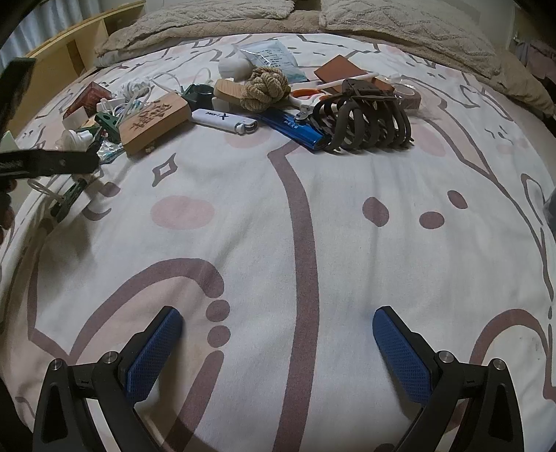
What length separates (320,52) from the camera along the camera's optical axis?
13.84 inches

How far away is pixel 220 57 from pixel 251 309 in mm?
456

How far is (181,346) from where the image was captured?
0.091 meters

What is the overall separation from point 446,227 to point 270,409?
15.0 centimetres

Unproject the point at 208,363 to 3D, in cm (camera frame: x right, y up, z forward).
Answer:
(-3.2, -6.2, 8.6)

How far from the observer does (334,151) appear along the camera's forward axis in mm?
169

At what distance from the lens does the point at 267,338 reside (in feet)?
0.306

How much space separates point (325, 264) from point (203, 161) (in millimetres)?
119

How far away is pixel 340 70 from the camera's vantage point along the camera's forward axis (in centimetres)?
22.0

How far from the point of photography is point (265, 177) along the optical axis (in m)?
0.151

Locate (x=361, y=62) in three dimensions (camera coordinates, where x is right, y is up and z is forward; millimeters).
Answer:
(152, 307, 319)

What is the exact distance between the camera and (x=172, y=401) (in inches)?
2.91

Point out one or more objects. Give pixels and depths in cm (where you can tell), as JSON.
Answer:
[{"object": "white lighter", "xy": [224, 120], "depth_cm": 18.7}, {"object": "blanket", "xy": [239, 13]}, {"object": "rope knot", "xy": [265, 87]}, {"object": "wooden shelf", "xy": [67, 53]}, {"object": "carved block", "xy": [152, 118], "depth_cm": 17.9}]

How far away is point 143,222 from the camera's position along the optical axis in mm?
134

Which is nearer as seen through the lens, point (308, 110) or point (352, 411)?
point (352, 411)

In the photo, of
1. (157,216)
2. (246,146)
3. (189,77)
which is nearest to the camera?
(157,216)

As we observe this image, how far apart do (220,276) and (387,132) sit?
16.4cm

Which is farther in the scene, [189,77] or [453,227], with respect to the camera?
[189,77]
